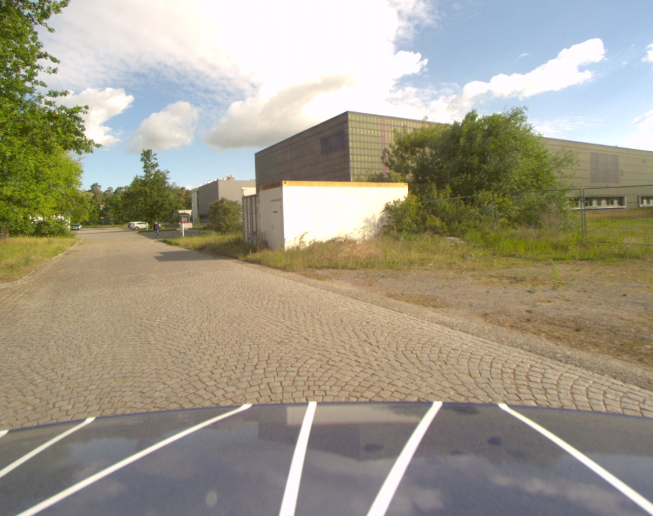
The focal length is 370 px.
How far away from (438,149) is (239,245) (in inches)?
464

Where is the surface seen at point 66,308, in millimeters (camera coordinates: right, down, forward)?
(-5310, 1011, 7526)

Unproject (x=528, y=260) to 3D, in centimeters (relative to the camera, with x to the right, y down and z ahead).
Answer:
(588, 4, 1108)

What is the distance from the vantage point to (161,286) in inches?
371

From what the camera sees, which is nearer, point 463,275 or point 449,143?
point 463,275

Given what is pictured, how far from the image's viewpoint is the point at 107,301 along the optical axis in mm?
7974

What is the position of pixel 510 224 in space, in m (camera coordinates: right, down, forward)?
(7.83, -1.45, 15.98)

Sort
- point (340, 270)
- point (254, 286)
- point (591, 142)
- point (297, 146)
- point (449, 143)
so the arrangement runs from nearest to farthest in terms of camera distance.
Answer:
point (254, 286) → point (340, 270) → point (449, 143) → point (297, 146) → point (591, 142)

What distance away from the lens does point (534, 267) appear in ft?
33.3

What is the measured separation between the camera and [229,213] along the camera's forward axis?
94.8 ft

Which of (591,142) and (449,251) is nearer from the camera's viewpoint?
(449,251)

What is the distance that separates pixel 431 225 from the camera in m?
15.6

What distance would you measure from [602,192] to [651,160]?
17803 mm

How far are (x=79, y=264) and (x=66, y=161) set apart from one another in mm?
15116

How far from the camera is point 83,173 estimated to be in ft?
88.9

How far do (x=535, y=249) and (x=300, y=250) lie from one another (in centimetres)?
764

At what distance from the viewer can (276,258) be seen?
40.3 ft

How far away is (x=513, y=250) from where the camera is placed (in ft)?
40.5

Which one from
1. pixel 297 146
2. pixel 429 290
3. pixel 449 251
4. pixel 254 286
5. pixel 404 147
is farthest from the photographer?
pixel 297 146

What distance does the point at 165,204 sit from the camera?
197 feet

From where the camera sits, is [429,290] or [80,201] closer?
[429,290]

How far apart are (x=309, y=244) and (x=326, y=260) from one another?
2.94m

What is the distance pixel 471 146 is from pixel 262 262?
12.9 m
